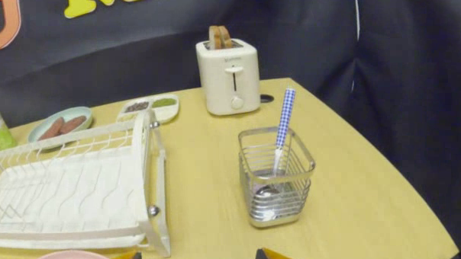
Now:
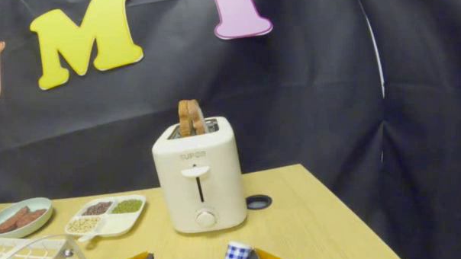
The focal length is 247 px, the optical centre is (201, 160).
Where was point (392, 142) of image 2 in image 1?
[362, 73]
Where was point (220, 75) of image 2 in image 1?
[230, 10]
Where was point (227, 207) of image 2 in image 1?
[251, 97]
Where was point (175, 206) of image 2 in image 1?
[213, 94]
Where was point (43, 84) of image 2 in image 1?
[69, 13]
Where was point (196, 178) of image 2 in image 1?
[233, 74]
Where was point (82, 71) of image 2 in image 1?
[109, 2]
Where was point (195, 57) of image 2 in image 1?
out of view
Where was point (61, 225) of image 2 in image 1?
[103, 125]
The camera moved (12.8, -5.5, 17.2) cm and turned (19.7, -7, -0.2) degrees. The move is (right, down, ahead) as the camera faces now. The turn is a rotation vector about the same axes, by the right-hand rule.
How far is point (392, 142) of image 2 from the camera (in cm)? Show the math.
Match in image 1: (362, 73)
Lens distortion: too large to triangulate
Depth by eye ≈ 55.2 cm
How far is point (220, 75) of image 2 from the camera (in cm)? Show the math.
Match in image 1: (230, 10)
Lens distortion: too large to triangulate
Depth by eye ≈ 56.7 cm
